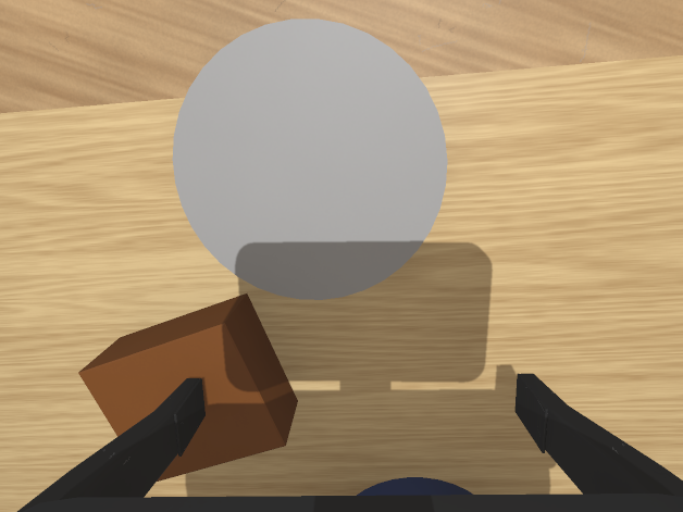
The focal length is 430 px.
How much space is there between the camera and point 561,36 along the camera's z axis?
0.408 feet

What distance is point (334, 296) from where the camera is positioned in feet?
0.486

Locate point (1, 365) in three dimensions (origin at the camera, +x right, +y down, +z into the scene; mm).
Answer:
(-133, 43, 171)

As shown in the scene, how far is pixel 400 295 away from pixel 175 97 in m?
0.097

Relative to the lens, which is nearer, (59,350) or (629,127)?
(629,127)

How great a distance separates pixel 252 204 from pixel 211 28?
0.053 metres

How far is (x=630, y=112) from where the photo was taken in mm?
129

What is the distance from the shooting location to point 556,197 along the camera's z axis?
0.137 metres

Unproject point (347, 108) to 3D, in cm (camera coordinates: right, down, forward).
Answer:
(0.2, -4.4, 13.0)

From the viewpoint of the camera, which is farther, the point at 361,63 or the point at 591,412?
the point at 591,412

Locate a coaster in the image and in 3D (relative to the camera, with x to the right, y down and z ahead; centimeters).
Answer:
(310, 159), at (-1.0, -3.0, 13.5)

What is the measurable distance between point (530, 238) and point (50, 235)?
0.539 feet

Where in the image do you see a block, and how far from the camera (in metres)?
(225, 369), 0.135 metres

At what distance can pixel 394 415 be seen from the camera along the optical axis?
165 millimetres

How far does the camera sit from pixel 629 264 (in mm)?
142

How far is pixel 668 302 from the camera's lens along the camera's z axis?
0.145 meters

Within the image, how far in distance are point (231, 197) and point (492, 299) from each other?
9.4 cm

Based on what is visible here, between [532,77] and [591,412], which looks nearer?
[532,77]

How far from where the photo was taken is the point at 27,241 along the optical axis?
0.155 metres
